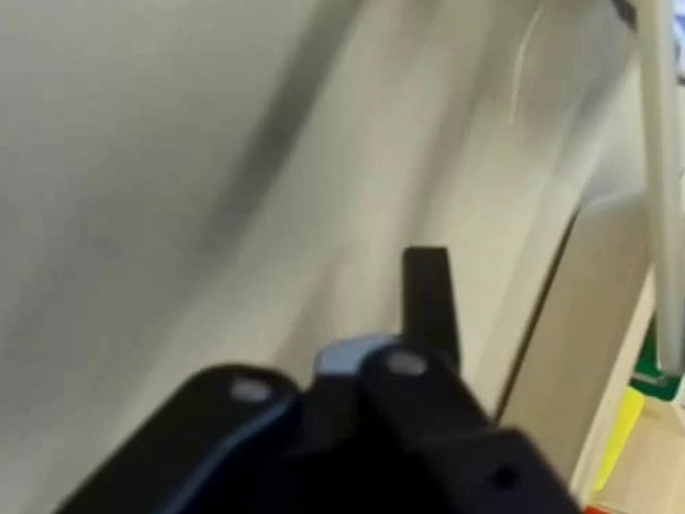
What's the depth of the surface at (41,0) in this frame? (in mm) 120
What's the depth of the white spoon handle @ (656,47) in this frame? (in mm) 163
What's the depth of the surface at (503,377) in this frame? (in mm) 258
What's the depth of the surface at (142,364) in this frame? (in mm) 150
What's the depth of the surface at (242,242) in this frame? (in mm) 161
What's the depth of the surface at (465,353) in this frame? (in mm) 237
